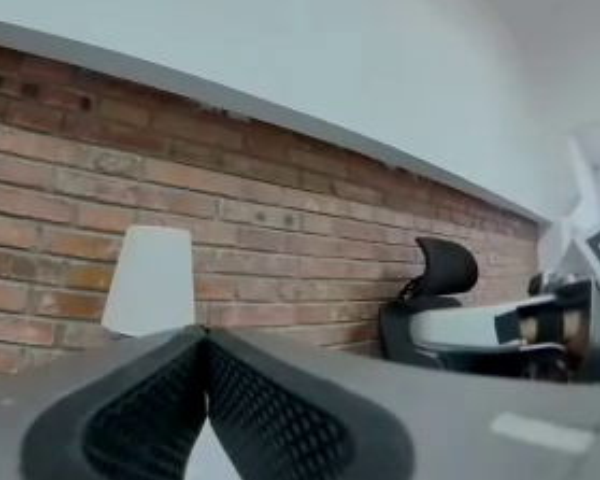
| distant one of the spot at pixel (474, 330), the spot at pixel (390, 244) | the spot at pixel (390, 244) |
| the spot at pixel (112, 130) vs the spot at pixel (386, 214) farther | the spot at pixel (386, 214) |
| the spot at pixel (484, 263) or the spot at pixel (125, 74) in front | the spot at pixel (125, 74) |
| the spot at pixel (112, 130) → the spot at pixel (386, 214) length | 0.885 m |
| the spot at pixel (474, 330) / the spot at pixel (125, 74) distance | 0.649 m |
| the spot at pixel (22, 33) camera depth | 0.338 m |
